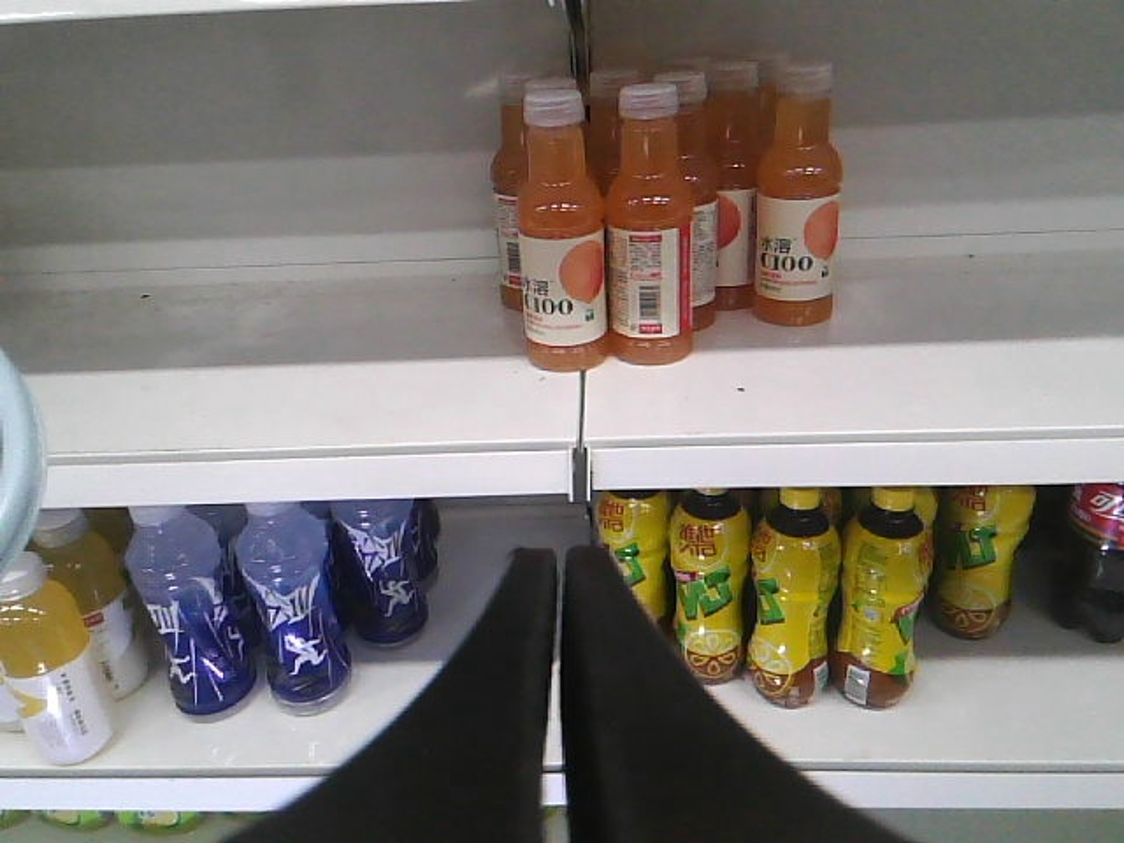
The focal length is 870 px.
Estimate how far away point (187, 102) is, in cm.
81.0
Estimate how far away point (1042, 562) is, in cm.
84.8
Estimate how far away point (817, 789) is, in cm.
6.5
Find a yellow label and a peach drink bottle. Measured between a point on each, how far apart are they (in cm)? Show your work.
Yellow label: at (884, 575), depth ≈ 66.1 cm
Peach drink bottle: at (650, 202), depth ≈ 60.2 cm
Difference in the image plane ≈ 32.6 cm
Depth difference = 66.1 - 60.2 = 5.9 cm
Distance = sqrt(difference in the image plane^2 + depth difference^2) = sqrt(32.6^2 + 5.9^2) = 33.1 cm
